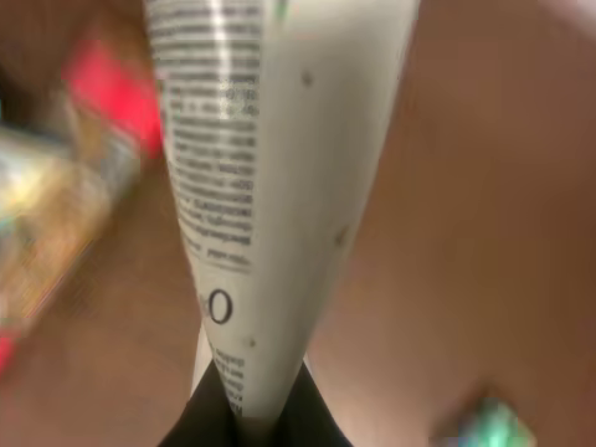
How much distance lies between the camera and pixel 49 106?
28.9cm

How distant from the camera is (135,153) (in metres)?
0.308

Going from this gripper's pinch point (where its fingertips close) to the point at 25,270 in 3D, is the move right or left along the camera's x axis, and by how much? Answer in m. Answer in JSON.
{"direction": "left", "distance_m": 0.198}

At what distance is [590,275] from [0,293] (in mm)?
527

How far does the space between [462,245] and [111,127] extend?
32.5 cm

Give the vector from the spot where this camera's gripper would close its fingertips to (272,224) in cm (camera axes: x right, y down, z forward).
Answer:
(0.7, -3.4, -4.0)

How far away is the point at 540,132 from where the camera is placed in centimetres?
40.4

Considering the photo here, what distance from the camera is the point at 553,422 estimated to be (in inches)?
16.51

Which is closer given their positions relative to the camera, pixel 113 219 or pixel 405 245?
pixel 113 219

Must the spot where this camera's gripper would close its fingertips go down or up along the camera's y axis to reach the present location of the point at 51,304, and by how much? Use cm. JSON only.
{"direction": "down", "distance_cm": 3.5}

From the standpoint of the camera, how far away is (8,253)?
280 millimetres

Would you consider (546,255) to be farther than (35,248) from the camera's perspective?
Yes

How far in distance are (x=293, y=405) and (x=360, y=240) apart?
312mm

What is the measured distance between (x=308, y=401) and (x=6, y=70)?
0.376 meters

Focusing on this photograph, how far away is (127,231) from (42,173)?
8.1 cm

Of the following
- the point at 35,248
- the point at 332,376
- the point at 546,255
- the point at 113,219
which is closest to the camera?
the point at 35,248

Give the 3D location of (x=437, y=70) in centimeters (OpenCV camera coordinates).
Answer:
(12.6, -14.0, 38.1)

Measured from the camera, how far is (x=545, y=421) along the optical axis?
418mm

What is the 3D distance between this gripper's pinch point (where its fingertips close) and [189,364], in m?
0.282

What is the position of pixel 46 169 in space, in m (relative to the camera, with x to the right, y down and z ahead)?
(-0.189, -0.041, 0.284)

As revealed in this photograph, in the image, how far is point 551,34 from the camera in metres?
0.401

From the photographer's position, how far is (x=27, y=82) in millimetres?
312

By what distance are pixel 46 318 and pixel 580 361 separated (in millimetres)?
502

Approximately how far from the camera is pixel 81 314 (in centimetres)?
32.8

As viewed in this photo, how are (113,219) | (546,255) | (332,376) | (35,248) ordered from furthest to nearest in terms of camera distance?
(546,255) > (332,376) > (113,219) > (35,248)

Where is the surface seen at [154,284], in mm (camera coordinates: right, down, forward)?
(-125, 53, 339)
